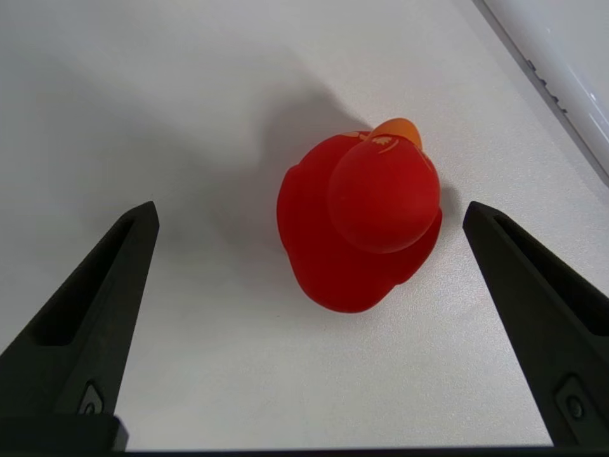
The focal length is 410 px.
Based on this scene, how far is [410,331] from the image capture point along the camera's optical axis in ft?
0.472

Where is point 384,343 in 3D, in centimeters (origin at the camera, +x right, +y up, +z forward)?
(2.8, -4.0, 14.4)

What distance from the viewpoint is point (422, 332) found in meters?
0.144

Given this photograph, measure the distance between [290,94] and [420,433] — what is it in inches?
5.08

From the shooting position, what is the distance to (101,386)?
0.078 meters

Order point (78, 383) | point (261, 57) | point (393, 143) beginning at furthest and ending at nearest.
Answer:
1. point (261, 57)
2. point (393, 143)
3. point (78, 383)

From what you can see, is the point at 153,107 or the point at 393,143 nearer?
the point at 393,143

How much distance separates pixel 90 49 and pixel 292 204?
0.261 ft

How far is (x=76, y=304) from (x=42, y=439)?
1.31 inches

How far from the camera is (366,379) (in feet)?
0.481

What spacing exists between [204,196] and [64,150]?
47 millimetres

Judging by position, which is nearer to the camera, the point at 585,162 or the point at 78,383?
the point at 78,383

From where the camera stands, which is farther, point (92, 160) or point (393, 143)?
point (92, 160)

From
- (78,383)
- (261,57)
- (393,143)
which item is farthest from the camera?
(261,57)

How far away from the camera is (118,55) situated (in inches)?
4.87

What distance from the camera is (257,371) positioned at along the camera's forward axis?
0.474 feet

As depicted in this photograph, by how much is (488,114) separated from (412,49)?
0.032 meters

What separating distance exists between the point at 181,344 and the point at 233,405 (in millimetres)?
30

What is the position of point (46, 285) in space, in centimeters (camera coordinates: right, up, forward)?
(-8.9, -2.0, 13.6)

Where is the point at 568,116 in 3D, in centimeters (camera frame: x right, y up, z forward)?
(8.1, 3.4, 12.9)

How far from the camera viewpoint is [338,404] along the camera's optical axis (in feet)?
0.486

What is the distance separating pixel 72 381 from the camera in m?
0.066

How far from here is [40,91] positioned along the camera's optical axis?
125 mm
